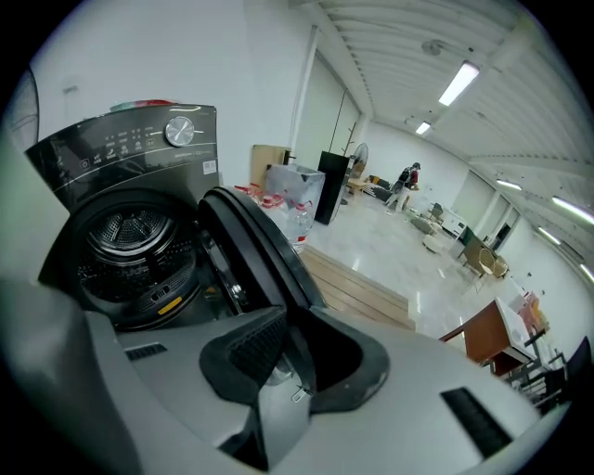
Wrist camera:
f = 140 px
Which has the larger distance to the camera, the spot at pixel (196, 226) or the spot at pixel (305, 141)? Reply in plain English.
Comparing how far the spot at pixel (196, 226) and the spot at pixel (305, 141) are from the camera, the farther is the spot at pixel (305, 141).

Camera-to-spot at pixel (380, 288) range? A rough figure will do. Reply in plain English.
The range from the camera to the spot at pixel (380, 288) is 4 ft.

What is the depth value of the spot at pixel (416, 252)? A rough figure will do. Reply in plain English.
Relative to the camera, the spot at pixel (416, 252) sits at a depth of 7 ft.

